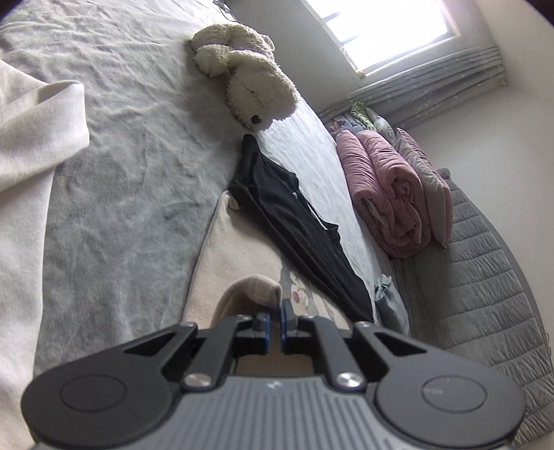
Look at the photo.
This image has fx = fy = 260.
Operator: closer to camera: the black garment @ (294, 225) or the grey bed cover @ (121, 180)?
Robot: the grey bed cover
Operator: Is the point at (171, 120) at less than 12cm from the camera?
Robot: no
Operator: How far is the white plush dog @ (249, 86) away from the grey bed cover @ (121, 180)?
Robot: 30.6cm
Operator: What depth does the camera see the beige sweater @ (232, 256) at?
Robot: 23.9cm
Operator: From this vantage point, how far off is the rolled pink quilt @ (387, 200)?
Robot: 101.0cm
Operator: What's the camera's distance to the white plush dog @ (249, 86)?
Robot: 37.1cm
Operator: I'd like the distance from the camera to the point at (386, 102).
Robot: 201.6cm
